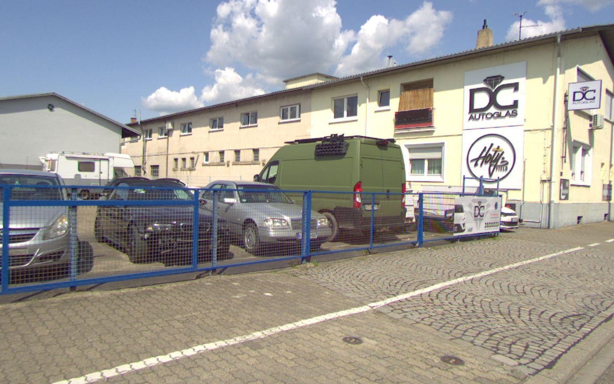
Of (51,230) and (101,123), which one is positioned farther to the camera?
(101,123)

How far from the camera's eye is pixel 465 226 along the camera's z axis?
40.0 feet

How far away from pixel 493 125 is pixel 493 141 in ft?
2.26

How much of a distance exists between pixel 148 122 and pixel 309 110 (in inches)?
871

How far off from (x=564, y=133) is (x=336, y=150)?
11.7 meters

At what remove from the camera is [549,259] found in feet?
31.7

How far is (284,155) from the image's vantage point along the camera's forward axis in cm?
1221

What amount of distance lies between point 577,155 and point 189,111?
26917 mm

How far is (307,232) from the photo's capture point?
26.6ft

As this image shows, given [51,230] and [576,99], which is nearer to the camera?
[51,230]

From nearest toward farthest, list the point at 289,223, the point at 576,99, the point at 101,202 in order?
the point at 101,202 < the point at 289,223 < the point at 576,99

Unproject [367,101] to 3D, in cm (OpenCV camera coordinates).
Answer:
(319, -473, 2397)

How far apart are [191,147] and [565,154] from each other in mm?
27268

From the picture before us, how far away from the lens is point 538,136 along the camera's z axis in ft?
60.2

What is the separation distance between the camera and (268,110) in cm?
2954

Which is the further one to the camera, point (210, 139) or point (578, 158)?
point (210, 139)

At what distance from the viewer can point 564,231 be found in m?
16.6

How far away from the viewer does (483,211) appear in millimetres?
12919

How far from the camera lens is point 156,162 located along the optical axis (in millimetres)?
40711

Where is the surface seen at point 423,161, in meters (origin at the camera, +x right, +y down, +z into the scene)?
(5.74, -1.47, 22.34)

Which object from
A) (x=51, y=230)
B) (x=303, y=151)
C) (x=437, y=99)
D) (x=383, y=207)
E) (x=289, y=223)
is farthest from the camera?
(x=437, y=99)

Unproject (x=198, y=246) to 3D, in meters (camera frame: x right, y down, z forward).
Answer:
(-1.85, 0.89, 7.18)

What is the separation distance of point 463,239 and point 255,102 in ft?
69.5
